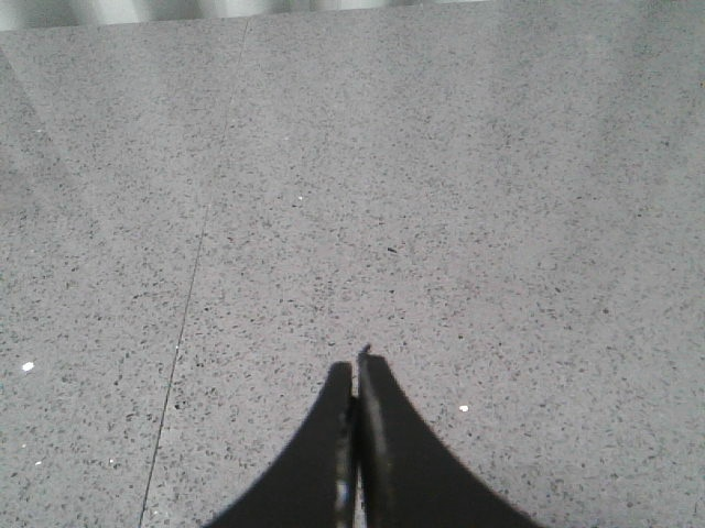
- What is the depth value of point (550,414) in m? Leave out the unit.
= 0.263
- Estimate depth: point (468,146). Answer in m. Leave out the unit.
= 0.411
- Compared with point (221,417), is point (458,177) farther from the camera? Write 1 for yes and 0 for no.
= 1
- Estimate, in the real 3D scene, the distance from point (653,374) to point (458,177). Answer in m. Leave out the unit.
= 0.177
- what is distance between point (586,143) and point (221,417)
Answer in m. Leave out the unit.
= 0.322
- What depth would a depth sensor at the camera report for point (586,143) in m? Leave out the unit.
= 0.409
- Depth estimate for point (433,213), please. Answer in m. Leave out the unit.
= 0.362
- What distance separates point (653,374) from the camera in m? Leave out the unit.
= 0.275
